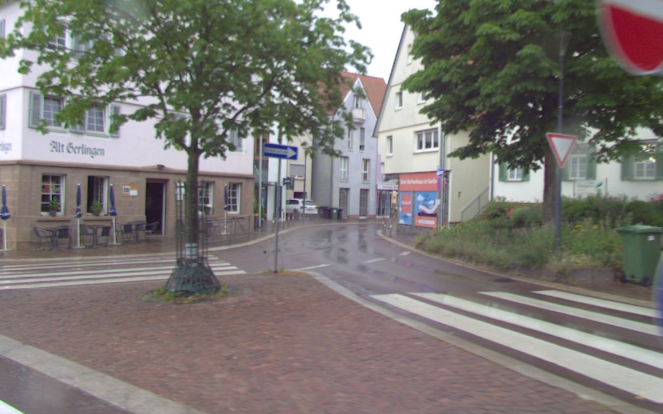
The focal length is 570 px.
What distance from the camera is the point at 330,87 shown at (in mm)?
9726

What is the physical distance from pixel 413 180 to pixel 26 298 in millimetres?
23057

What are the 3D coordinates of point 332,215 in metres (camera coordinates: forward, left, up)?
(50.64, -0.18, -0.69)

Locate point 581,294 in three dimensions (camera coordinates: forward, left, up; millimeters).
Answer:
(9807, -4395, -1489)

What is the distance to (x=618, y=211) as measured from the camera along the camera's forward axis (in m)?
17.1

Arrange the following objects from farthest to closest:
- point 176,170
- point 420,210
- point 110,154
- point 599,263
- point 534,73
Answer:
point 420,210 > point 176,170 > point 110,154 > point 534,73 > point 599,263

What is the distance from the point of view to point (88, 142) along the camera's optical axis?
21.3 meters

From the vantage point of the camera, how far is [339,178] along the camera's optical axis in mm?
51915

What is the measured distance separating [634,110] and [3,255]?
65.4ft

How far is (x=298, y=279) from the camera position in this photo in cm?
1177

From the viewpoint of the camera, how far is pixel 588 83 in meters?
13.9

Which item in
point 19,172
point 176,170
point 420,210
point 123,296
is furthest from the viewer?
point 420,210

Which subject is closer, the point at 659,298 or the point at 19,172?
the point at 659,298

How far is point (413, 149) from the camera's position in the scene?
101ft

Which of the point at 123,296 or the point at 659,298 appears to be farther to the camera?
the point at 123,296

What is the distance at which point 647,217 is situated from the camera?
53.4ft

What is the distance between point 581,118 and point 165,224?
16.6m

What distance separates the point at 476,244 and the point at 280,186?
2472 cm

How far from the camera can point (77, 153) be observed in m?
21.1

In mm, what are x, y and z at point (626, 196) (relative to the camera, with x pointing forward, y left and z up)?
(20019, -10637, 353)

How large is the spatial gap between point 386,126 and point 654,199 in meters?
18.3

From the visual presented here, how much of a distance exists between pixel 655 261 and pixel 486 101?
5.06m

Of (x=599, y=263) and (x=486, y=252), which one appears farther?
(x=486, y=252)
